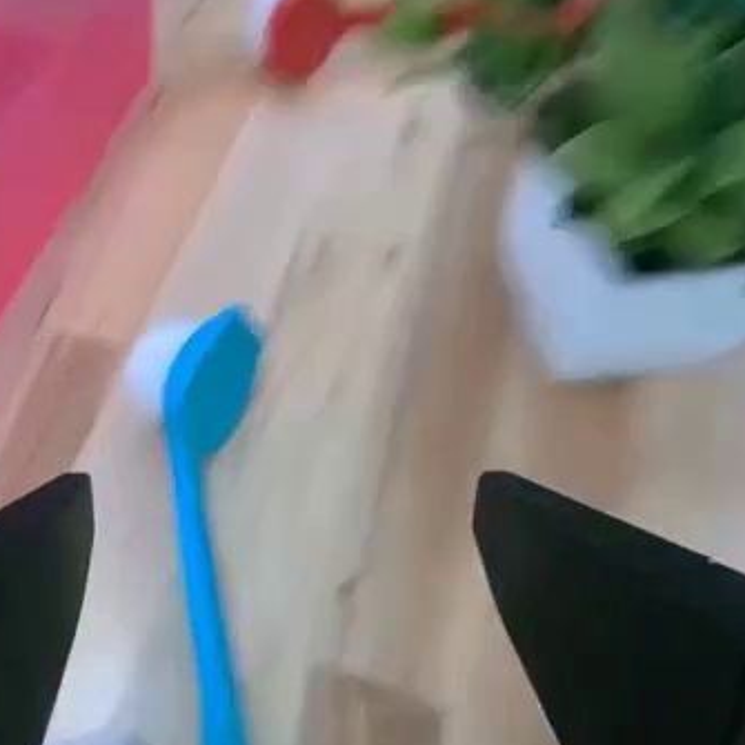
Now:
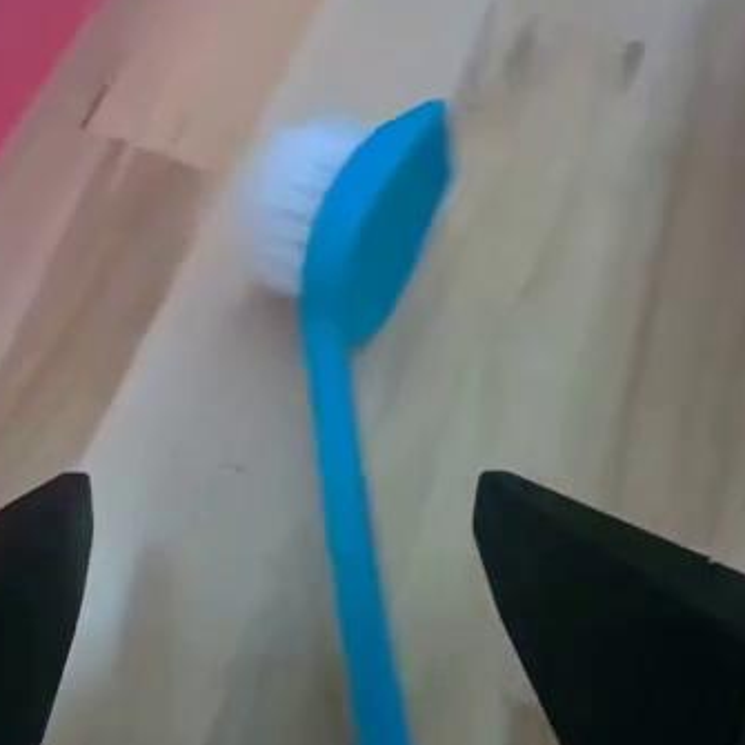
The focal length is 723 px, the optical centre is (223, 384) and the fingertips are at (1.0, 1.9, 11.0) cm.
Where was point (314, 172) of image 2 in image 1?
[169, 348]
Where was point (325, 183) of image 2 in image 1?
[174, 354]
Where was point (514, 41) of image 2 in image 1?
[317, 250]
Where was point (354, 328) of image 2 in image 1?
[202, 441]
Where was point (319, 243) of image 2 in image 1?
[172, 393]
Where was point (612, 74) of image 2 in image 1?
[378, 267]
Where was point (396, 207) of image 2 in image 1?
[220, 364]
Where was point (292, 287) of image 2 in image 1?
[165, 419]
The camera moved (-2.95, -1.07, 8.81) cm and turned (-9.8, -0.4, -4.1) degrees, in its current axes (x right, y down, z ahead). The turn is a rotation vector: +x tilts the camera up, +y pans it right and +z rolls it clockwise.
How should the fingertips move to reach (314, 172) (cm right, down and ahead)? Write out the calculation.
Match in image 1: (169, 348)
Lens distortion: small
With the camera's turn undone = (169, 348) rotated by (9.8, 0.4, 4.1) degrees = (180, 218)
Parallax in x = 180 - 314 = -134 px
Pixels from centre = 180 - 223 = -43 px
Depth = (focal length * move right - pixels from centre * move ahead) / parallax = (723 * (-2.95) - (-43) * 8.81) / (-134) = (-2132.85 - (-378.83)) / (-134) = -1754.02 / (-134) = 13.1 cm
Right of the camera = (x - centre x) * depth / focal length = (314 - 223) * 13.1 / 723 = 1.6 cm
Down from the camera = (y - centre y) * depth / focal length = (172 - 384) * 13.1 / 723 = -3.8 cm
From the fingertips = (right, down, depth) - fingertips = (1.6, -3.8, 13.1) - (1.0, 1.9, 11.0) = (0.6, -5.7, 2.1) cm
Would the fingertips close on that exact spot? no
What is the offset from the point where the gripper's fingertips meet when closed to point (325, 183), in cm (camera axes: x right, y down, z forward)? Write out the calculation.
Match in image 1: (174, 354)
Lens distortion: small
With the camera's turn undone = (174, 354) rotated by (9.8, 0.4, 4.1) degrees = (185, 225)
Parallax in x = 185 - 325 = -140 px
Pixels from centre = 185 - 223 = -38 px
Depth = (focal length * move right - pixels from centre * move ahead) / parallax = (723 * (-2.95) - (-38) * 8.81) / (-140) = (-2132.85 - (-334.78)) / (-140) = -1798.07 / (-140) = 12.8 cm
Right of the camera = (x - centre x) * depth / focal length = (325 - 223) * 12.8 / 723 = 1.8 cm
Down from the camera = (y - centre y) * depth / focal length = (183 - 384) * 12.8 / 723 = -3.6 cm
From the fingertips = (right, down, depth) - fingertips = (1.8, -3.6, 12.8) - (1.0, 1.9, 11.0) = (0.8, -5.5, 1.8) cm
Would the fingertips close on that exact spot? no
